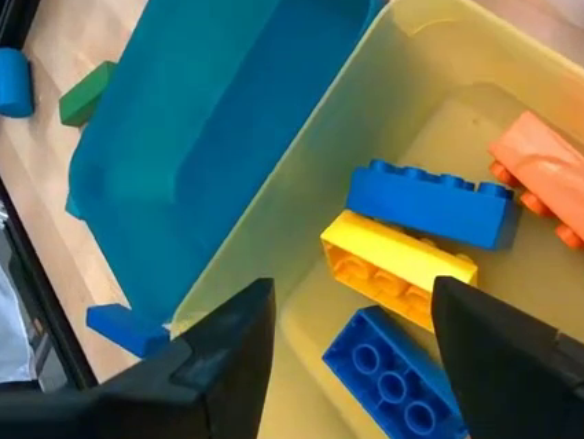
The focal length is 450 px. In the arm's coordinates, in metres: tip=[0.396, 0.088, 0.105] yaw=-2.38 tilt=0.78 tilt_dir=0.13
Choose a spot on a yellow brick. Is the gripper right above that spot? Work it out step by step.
Yellow brick: at (395, 262)
Where the gripper would land: (492, 280)
Error right in the picture ≈ -0.026 m
Error up in the picture ≈ 0.007 m
Picture right, in the arm's axes = (cos(yaw), sin(yaw)) = (cos(-2.38), sin(-2.38)) = (-0.724, -0.690)
Picture up, in the arm's axes = (-sin(yaw), cos(yaw)) = (0.690, -0.724)
Move = error right × picture right + error up × picture up = -0.026 × (-0.724, -0.690) + 0.007 × (0.690, -0.724) = (0.024, 0.013) m
New position = tip + move = (0.396, 0.088) + (0.024, 0.013) = (0.420, 0.101) m
Length of the move = √(0.024² + 0.013²) = 0.027 m
Lined up (within 0.02 m)? 0.027 ≥ 0.02, so no
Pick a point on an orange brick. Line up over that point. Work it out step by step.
Orange brick: at (580, 193)
Where the gripper would land: (492, 280)
Error right in the picture ≈ 0.037 m
Error up in the picture ≈ 0.031 m
Picture right, in the arm's axes = (cos(yaw), sin(yaw)) = (cos(-2.38), sin(-2.38)) = (-0.724, -0.690)
Picture up, in the arm's axes = (-sin(yaw), cos(yaw)) = (0.690, -0.724)
Move = error right × picture right + error up × picture up = 0.037 × (-0.724, -0.690) + 0.031 × (0.690, -0.724) = (-0.005, -0.048) m
New position = tip + move = (0.396, 0.088) + (-0.005, -0.048) = (0.391, 0.040) m
Length of the move = √((-0.005)² + (-0.048)²) = 0.048 m
Lined up already (within 0.02 m)? 0.048 ≥ 0.02, so no
